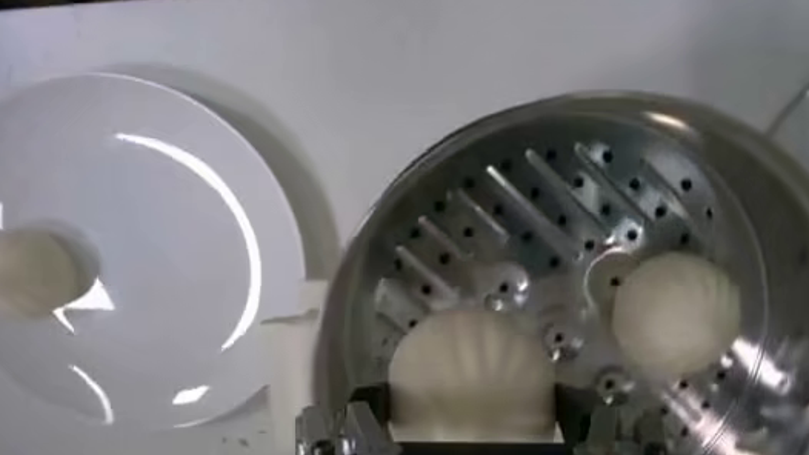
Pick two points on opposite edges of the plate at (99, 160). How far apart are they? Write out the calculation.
Physical size ≈ 32.2 cm
Opposite edges: (127, 77), (127, 423)
Size in the image = 423 − 77 = 346 px
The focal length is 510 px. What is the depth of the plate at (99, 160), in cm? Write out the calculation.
Distance from the camera = focal length × physical size / size in the image = 510 × 32.2 / 346 = 47.5 cm
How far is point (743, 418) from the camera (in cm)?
34.5
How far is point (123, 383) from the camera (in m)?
0.491
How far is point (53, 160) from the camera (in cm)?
43.7
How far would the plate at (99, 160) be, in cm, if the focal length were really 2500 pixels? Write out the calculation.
Distance from the camera = focal length × physical size / size in the image = 2500 × 32.2 / 346 = 232.7 cm
